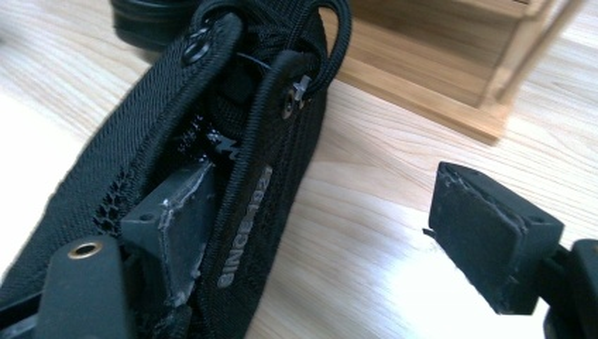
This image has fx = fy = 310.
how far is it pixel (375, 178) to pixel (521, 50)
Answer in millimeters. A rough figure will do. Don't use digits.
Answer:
One hundred ninety millimetres.
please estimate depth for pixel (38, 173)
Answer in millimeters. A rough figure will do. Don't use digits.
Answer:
Two hundred five millimetres.
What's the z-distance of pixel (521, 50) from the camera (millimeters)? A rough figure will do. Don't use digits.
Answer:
Two hundred sixty-five millimetres.
